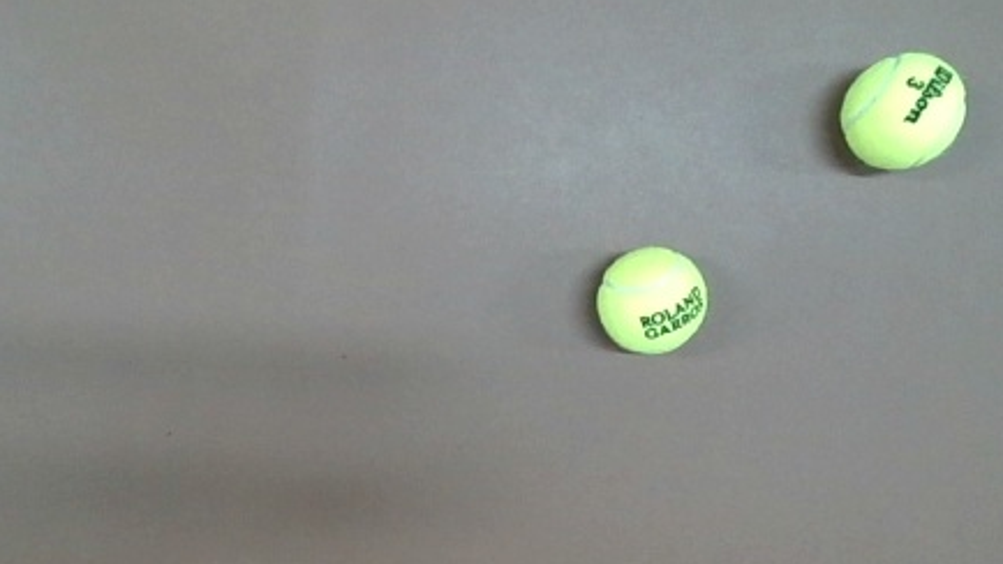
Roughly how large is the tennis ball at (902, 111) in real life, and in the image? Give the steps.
Physical span ≈ 6.6 cm
Endpoints: (902, 54), (902, 167)
Span in pixels = 167 - 54 = 113 px
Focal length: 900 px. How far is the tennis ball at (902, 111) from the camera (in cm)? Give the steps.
Distance = focal length * physical span / span in pixels = 900 * 6.6 / 113 = 52.6 cm
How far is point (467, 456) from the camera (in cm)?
63.4
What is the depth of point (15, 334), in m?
0.625
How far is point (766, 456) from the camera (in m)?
0.628
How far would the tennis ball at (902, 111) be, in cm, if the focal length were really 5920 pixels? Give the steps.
Distance = focal length * physical span / span in pixels = 5920 * 6.6 / 113 = 345.8 cm
